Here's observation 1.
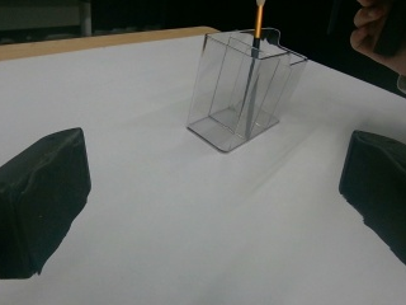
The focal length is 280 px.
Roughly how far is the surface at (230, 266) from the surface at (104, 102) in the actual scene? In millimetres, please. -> 231 millimetres
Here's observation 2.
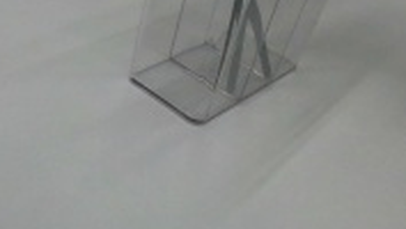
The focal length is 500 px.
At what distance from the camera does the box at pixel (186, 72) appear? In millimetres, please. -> 281 millimetres
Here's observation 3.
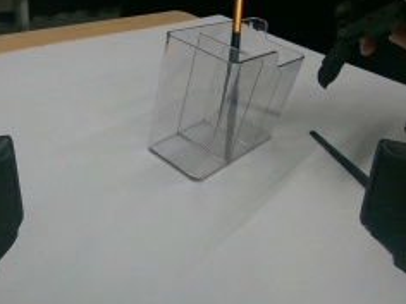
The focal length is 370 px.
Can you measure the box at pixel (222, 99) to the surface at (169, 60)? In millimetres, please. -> 50 millimetres
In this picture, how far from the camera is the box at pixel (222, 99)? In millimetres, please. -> 262 millimetres
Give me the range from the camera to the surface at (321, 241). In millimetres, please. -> 279 millimetres
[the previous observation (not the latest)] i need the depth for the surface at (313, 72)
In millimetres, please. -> 382 millimetres
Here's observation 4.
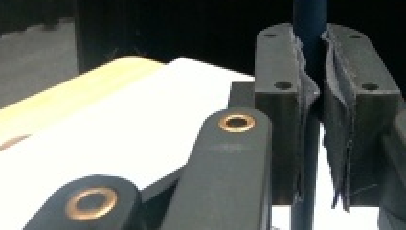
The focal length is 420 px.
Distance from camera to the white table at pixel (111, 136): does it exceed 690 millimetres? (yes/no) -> No
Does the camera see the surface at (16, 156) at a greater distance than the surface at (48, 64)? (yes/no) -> No
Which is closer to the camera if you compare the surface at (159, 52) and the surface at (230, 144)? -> The surface at (230, 144)
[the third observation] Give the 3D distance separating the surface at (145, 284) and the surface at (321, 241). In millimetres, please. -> 137 millimetres
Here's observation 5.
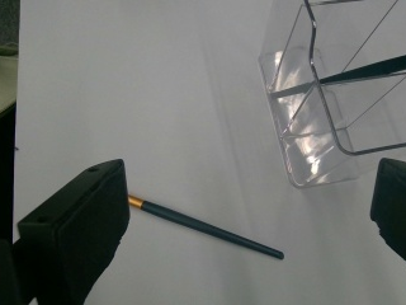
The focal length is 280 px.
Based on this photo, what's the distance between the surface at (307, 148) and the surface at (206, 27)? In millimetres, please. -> 162 millimetres
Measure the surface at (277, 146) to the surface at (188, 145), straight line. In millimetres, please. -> 72 millimetres
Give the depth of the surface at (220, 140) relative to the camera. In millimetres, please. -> 225 millimetres
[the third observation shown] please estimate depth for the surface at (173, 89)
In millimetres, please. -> 284 millimetres
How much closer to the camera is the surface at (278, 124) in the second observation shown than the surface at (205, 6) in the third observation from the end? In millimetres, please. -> 1068 millimetres
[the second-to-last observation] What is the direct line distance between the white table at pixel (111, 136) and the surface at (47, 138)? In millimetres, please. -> 60 millimetres
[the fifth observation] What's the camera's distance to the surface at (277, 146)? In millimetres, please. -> 222 millimetres
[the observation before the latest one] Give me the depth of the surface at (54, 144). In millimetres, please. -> 433 millimetres
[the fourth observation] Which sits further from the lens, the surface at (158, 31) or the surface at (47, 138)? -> The surface at (158, 31)
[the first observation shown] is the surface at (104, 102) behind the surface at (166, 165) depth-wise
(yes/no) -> Yes
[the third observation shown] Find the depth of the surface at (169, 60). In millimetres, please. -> 275 millimetres
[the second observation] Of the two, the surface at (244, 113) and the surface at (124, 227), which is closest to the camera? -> The surface at (124, 227)
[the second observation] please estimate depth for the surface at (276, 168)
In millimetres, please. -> 278 millimetres
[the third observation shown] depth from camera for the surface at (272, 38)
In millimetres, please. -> 693 millimetres
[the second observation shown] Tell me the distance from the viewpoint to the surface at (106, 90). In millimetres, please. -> 296 millimetres
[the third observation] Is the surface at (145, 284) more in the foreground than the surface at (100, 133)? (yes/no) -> Yes
